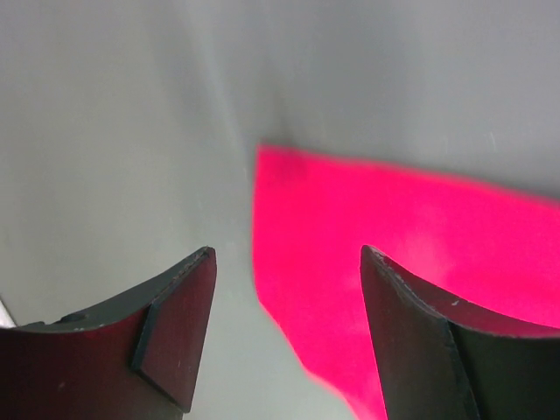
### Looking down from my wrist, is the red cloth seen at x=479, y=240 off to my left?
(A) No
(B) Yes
A

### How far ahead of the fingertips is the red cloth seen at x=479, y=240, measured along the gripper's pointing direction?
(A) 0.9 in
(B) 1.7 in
A

